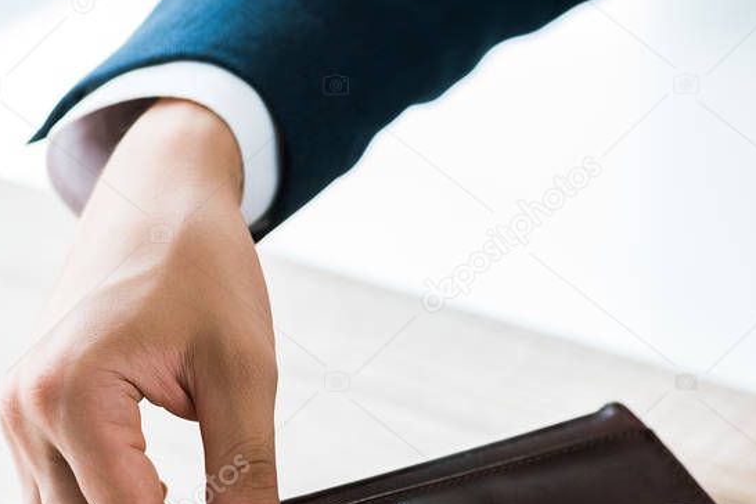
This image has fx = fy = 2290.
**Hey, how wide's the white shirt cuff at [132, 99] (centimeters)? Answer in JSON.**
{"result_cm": 8.9}

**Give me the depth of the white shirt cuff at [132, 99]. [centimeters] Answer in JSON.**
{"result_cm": 112.8}

